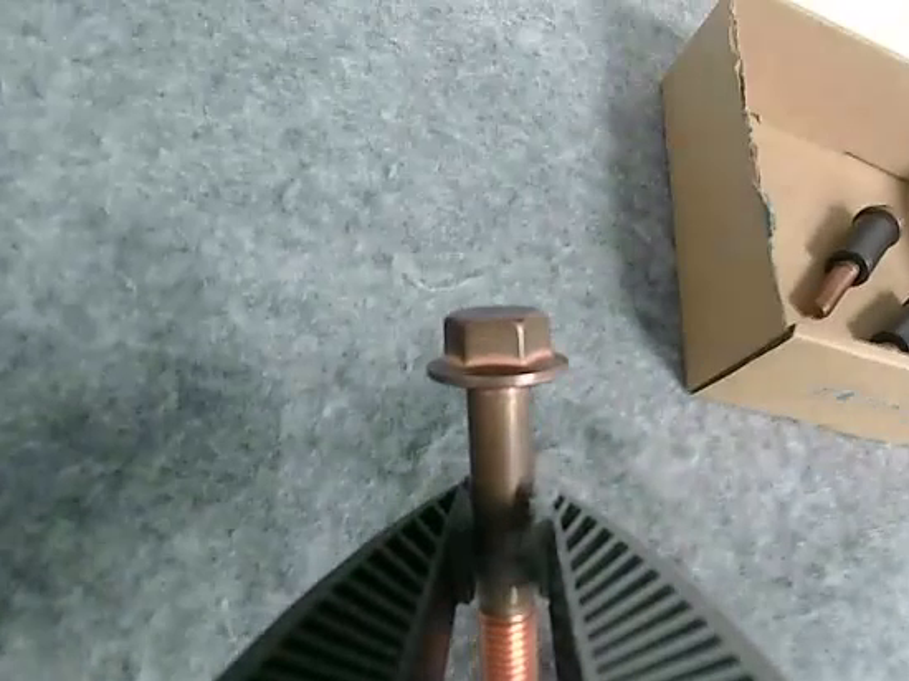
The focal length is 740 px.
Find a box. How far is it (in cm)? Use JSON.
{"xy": [728, 248], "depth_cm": 24.4}
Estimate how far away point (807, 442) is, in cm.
26.8
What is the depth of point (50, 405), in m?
0.168
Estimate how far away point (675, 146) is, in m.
0.293
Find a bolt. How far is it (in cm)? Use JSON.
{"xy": [498, 430], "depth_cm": 10.9}
